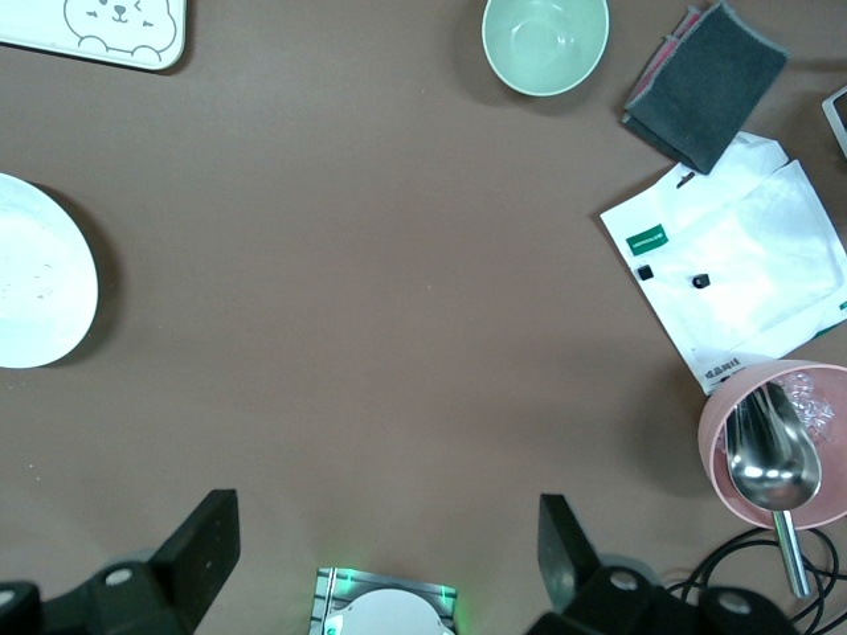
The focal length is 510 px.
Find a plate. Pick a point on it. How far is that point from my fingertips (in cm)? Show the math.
Where the fingertips would meet: pixel (393, 506), depth ≈ 16.4 cm
Plate: pixel (48, 274), depth ≈ 59.6 cm
Ahead = object depth − fingertip depth = 59.6 − 16.4 = 43.2 cm
Right of the fingertips ≈ -43.4 cm
Down from the fingertips ≈ -11.3 cm
Total distance = √(ahead² + right² + down²) = √(43.2² + (-43.4)² + (-11.3)²) = 62.3 cm
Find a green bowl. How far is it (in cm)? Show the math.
Position in the image: (545, 45)
Edge pixels: (485, 48), (604, 48)
Apparent size = 604 − 485 = 119 px
Real size ≈ 11.6 cm
Depth = focal length × real size / apparent size = 510 × 11.6 / 119 = 49.7 cm
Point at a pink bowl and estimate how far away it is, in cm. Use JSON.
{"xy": [807, 516], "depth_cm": 58.2}
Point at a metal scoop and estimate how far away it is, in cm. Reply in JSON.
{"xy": [772, 455], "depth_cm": 57.6}
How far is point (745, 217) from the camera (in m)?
0.569
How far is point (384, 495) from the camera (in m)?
0.672
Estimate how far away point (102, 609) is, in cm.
9.6
